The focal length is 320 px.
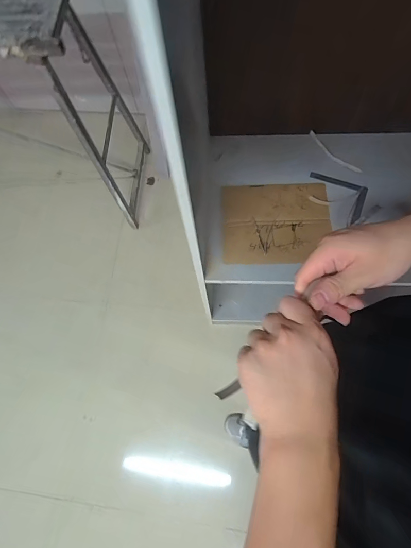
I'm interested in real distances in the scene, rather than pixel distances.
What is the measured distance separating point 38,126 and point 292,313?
252.6cm

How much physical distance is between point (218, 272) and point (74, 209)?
1220 mm

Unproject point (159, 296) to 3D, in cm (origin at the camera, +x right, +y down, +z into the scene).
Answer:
(-22.3, 11.2, 155.3)

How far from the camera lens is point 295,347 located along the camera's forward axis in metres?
0.26

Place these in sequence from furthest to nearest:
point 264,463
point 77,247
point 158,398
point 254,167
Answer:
point 77,247 → point 158,398 → point 254,167 → point 264,463

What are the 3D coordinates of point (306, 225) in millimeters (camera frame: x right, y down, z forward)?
(284, -137, 892)

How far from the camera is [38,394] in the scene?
1377 mm

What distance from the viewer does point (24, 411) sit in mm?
1337

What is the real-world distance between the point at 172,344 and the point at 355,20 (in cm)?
133.7

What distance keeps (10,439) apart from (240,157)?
4.649ft

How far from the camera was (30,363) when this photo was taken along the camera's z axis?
4.612 ft

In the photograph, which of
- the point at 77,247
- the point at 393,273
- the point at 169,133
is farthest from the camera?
the point at 77,247

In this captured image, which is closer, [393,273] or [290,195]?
[393,273]

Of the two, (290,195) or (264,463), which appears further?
(290,195)

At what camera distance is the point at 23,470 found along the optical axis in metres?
1.26

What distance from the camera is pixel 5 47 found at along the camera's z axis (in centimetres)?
83.9

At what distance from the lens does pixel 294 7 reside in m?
0.78

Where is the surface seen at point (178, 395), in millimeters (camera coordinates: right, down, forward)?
(-124, 571, 1487)

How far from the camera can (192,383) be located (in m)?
1.50

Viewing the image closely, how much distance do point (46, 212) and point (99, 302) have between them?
26.11 inches

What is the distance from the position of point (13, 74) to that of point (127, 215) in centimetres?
111.4

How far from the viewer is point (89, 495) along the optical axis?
1.26m

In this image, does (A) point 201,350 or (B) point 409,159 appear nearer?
(B) point 409,159
